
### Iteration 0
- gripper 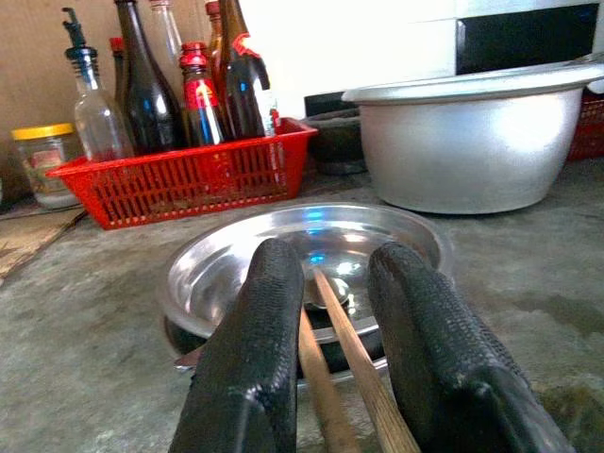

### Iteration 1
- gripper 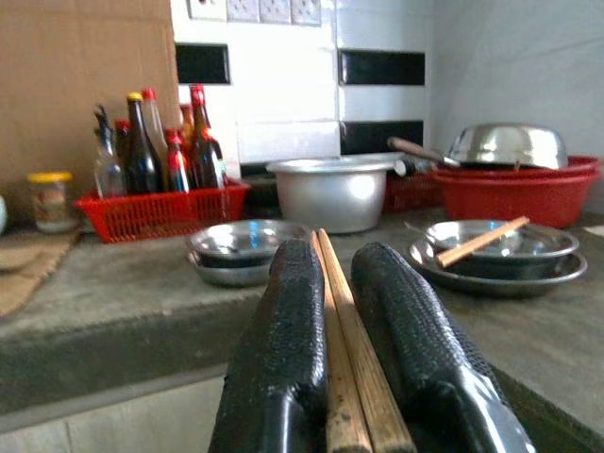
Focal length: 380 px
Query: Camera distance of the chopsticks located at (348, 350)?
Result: 7.5 centimeters
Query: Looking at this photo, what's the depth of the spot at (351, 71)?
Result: 104.3 centimeters
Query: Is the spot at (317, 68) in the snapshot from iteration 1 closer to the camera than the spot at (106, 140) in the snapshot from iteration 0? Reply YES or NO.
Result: NO
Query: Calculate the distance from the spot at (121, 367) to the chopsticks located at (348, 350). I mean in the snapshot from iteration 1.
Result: 40.2 centimeters
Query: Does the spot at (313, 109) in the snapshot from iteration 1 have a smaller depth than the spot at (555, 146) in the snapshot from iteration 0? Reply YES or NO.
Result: NO
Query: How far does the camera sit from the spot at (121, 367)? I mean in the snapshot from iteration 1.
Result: 40.0 centimeters
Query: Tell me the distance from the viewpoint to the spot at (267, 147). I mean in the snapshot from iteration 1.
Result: 99.4 centimeters
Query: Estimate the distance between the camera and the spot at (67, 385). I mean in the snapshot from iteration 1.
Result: 38.5 centimeters
